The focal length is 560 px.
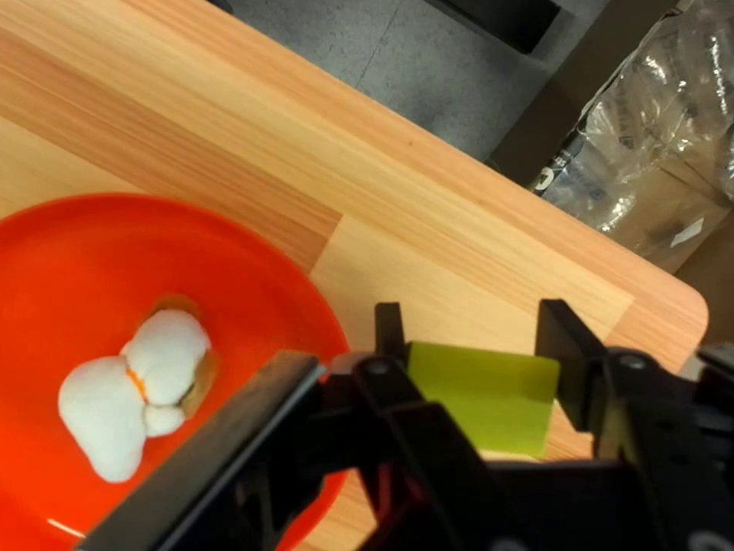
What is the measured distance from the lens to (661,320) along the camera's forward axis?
0.844 ft

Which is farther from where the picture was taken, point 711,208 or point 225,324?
point 711,208

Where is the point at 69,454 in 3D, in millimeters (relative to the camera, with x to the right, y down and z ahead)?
(-136, 82, 260)

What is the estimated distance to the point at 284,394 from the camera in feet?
0.369

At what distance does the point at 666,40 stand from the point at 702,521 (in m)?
0.819

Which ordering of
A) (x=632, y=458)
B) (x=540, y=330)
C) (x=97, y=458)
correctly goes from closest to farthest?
(x=632, y=458) < (x=540, y=330) < (x=97, y=458)

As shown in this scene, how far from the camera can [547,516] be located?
0.278 feet

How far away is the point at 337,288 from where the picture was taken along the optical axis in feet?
0.807

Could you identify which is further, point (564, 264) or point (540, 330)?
point (564, 264)

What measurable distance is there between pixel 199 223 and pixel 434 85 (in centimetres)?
61.4

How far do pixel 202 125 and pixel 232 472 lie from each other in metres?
0.169

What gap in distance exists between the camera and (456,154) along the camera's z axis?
23.3cm

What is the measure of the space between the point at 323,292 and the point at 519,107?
2.080ft

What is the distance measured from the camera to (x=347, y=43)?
75.3cm

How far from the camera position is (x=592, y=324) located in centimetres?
25.6

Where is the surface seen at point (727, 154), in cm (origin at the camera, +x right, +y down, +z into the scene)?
(50.1, -16.8, 76.8)

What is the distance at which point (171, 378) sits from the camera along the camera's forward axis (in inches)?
8.37
